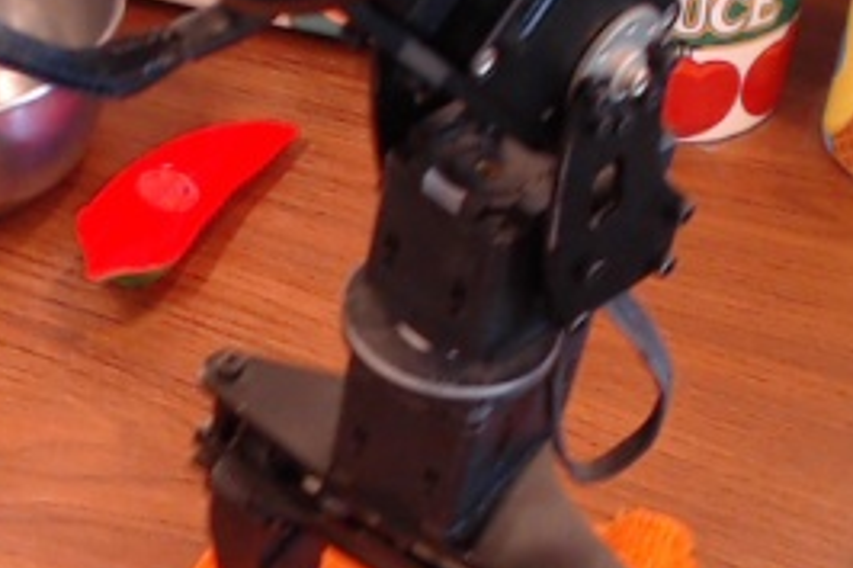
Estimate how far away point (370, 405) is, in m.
0.364
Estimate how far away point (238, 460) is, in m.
0.403
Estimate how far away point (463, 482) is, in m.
0.362
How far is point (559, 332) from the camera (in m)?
0.336
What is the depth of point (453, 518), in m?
0.369
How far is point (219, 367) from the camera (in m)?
0.401
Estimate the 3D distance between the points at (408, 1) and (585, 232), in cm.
7.4
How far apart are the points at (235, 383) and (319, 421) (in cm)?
1.9
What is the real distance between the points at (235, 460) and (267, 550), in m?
0.022
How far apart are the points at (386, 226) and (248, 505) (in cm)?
8.2
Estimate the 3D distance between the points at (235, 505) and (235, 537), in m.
0.009
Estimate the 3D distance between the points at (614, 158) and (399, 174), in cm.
4.0
